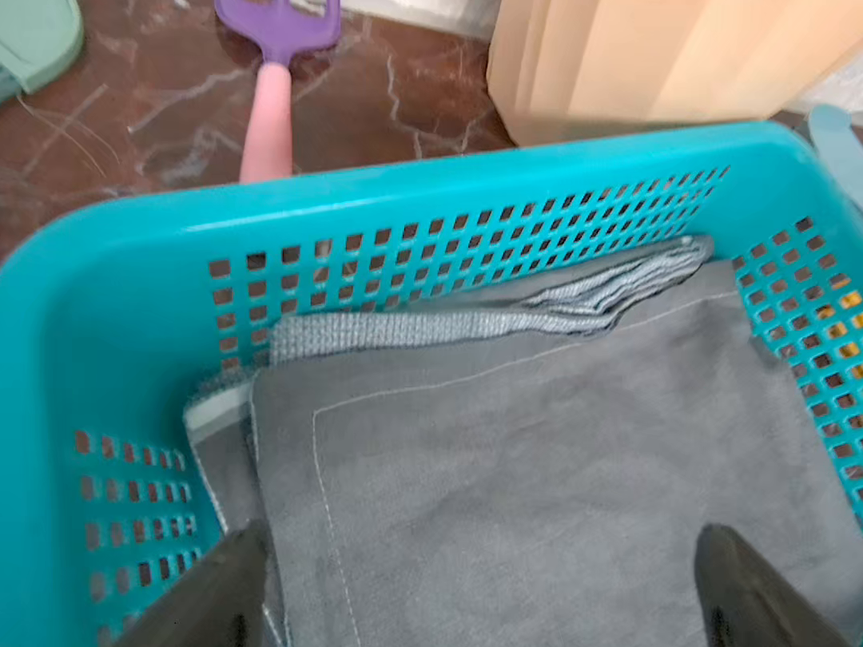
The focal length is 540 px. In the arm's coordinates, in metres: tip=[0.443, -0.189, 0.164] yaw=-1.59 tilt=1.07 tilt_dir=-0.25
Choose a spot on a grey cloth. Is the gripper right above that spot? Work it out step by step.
Grey cloth: at (494, 485)
Going straight down, the gripper lands at: (351, 580)
Gap right in the picture ≈ 0.058 m
Gap up in the picture ≈ 0.034 m
Picture right, in the arm's axes = (cos(yaw), sin(yaw)) = (cos(-1.59), sin(-1.59)) = (-0.019, -1.000)
Picture up, in the arm's axes = (-sin(yaw), cos(yaw)) = (1.000, -0.019)
Move = gap right × picture right + gap up × picture up = 0.058 × (-0.019, -1.000) + 0.034 × (1.000, -0.019) = (0.033, -0.059) m
Goal = tip + move = (0.443, -0.189) + (0.033, -0.059) = (0.476, -0.248) m
Length of the move = √(0.033² + (-0.059)²) = 0.068 m
Lined up (within 0.02 m)? 0.068 ≥ 0.02, so no
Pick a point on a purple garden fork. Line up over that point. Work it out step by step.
Purple garden fork: at (286, 32)
Going straight down, the gripper lands at: (351, 580)
Gap right in the picture ≈ -0.067 m
Gap up in the picture ≈ 0.262 m
Picture right, in the arm's axes = (cos(yaw), sin(yaw)) = (cos(-1.59), sin(-1.59)) = (-0.019, -1.000)
Picture up, in the arm's axes = (-sin(yaw), cos(yaw)) = (1.000, -0.019)
Move = gap right × picture right + gap up × picture up = -0.067 × (-0.019, -1.000) + 0.262 × (1.000, -0.019) = (0.263, 0.062) m
Goal = tip + move = (0.443, -0.189) + (0.263, 0.062) = (0.706, -0.127) m
Length of the move = √(0.263² + 0.062²) = 0.270 m
Lined up before the move (within 0.02 m)? 0.270 ≥ 0.02, so no
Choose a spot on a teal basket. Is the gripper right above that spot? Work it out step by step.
Teal basket: at (148, 291)
Going straight down, the gripper lands at: (351, 580)
Gap right in the picture ≈ -0.076 m
Gap up in the picture ≈ 0.064 m
Picture right, in the arm's axes = (cos(yaw), sin(yaw)) = (cos(-1.59), sin(-1.59)) = (-0.019, -1.000)
Picture up, in the arm's axes = (-sin(yaw), cos(yaw)) = (1.000, -0.019)
Move = gap right × picture right + gap up × picture up = -0.076 × (-0.019, -1.000) + 0.064 × (1.000, -0.019) = (0.065, 0.075) m
Goal = tip + move = (0.443, -0.189) + (0.065, 0.075) = (0.508, -0.114) m
Length of the move = √(0.065² + 0.075²) = 0.099 m
Lined up (within 0.02 m)? 0.099 ≥ 0.02, so no
